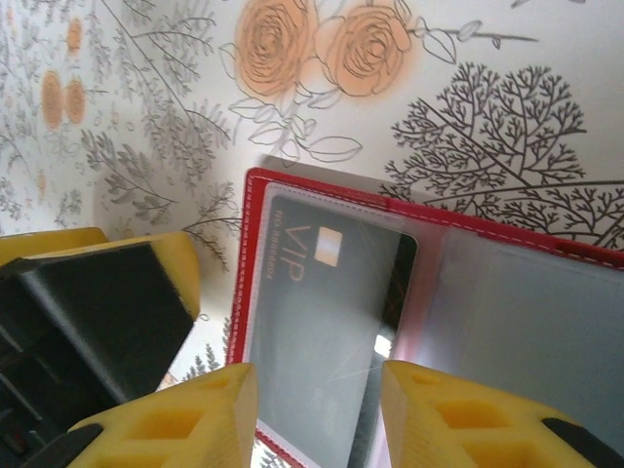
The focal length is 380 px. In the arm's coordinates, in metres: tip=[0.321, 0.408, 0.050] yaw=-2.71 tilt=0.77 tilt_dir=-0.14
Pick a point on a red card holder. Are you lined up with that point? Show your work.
Red card holder: pixel (429, 219)
Going straight down, the gripper lands at: (380, 344)
Offset right in the image ~ 0.015 m
Offset up in the image ~ 0.038 m
Image right, in the arm's axes = (cos(yaw), sin(yaw)) = (cos(-2.71), sin(-2.71)) = (-0.908, -0.418)
Image up, in the arm's axes = (-sin(yaw), cos(yaw)) = (0.418, -0.908)
Move = offset right * image right + offset up * image up = 0.015 * (-0.908, -0.418) + 0.038 * (0.418, -0.908) = (0.002, -0.041) m
Goal = tip + move = (0.321, 0.408) + (0.002, -0.041) = (0.323, 0.367) m
Distance to move = sqrt(0.002**2 + (-0.041)**2) = 0.041 m
Lined up (within 0.02 m)? 0.041 >= 0.02, so no
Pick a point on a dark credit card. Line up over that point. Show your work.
Dark credit card: pixel (322, 331)
Going straight down, the gripper lands at: (380, 344)
Offset right in the image ~ -0.022 m
Offset up in the image ~ 0.000 m
Image right, in the arm's axes = (cos(yaw), sin(yaw)) = (cos(-2.71), sin(-2.71)) = (-0.908, -0.418)
Image up, in the arm's axes = (-sin(yaw), cos(yaw)) = (0.418, -0.908)
Move = offset right * image right + offset up * image up = -0.022 * (-0.908, -0.418) + 0.000 * (0.418, -0.908) = (0.020, 0.009) m
Goal = tip + move = (0.321, 0.408) + (0.020, 0.009) = (0.341, 0.417) m
Distance to move = sqrt(0.020**2 + 0.009**2) = 0.022 m
Lined up before the move (within 0.02 m)? 0.022 >= 0.02, so no
